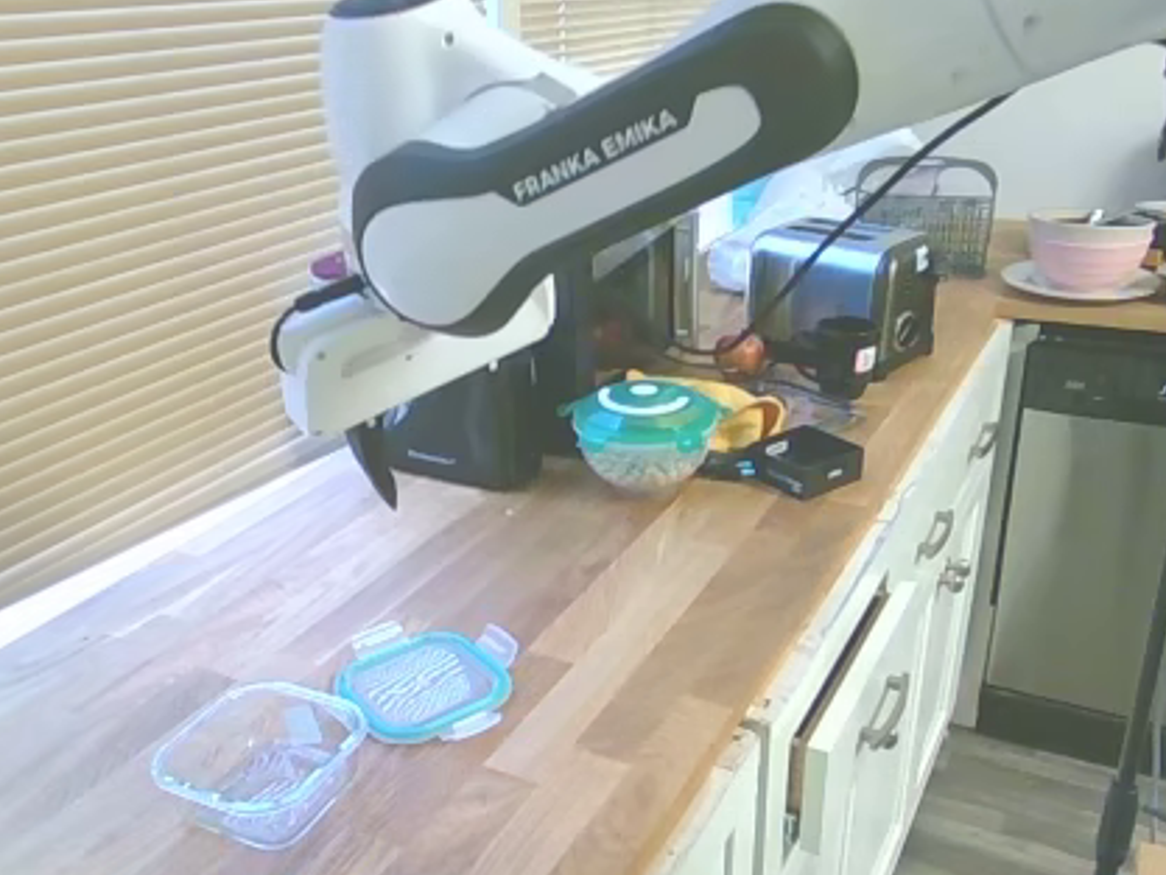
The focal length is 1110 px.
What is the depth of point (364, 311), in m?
0.673
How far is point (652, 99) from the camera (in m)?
0.438
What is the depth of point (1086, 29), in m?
0.396
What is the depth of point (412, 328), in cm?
70.0
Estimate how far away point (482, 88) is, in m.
0.572
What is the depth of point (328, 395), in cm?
68.5
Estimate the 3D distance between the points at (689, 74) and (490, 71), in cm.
16.9
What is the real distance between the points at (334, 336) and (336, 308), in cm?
1.9
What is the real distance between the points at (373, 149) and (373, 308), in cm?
10.7
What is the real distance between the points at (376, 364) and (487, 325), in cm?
17.5
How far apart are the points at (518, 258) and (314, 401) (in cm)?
22.4
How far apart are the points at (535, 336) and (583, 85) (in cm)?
22.5
